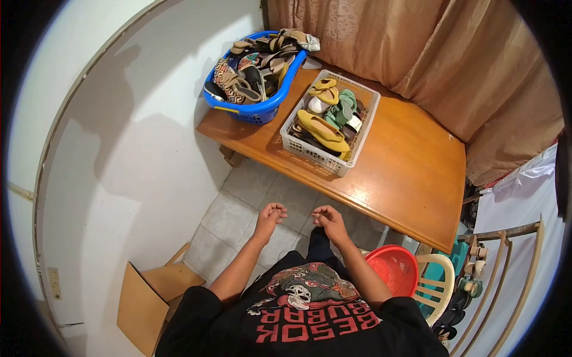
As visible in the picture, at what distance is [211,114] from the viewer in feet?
3.027

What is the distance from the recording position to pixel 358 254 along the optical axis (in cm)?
46.0

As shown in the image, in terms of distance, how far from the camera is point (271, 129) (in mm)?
871

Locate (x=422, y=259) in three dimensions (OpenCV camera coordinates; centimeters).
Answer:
(71.5, 45.1, 72.9)

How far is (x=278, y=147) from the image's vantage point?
839 mm

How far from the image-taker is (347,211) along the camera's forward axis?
1457 mm

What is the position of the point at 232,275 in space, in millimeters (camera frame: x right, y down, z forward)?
(-152, 262, 415)

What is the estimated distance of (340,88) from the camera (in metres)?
0.848

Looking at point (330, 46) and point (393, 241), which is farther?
point (393, 241)

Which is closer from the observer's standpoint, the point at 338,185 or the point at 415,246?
the point at 338,185

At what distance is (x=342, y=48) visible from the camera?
2.475 ft

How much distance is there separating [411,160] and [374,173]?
24.7cm

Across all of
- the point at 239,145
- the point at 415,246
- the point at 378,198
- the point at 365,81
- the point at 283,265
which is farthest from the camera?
the point at 415,246

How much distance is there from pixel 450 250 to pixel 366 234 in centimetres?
76.9

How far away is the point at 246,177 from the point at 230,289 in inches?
50.35

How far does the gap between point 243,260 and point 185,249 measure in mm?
1317

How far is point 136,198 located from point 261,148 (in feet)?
2.442

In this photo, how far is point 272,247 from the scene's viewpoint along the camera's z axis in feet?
4.505

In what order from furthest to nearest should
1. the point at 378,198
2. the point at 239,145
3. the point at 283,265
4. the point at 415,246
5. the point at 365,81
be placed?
1. the point at 415,246
2. the point at 365,81
3. the point at 239,145
4. the point at 378,198
5. the point at 283,265

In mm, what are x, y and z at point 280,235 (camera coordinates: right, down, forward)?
(-84, 479, 1429)

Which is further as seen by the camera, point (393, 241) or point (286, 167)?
point (393, 241)

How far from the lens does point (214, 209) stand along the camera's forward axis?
1510 millimetres

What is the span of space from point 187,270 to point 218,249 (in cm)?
38.1
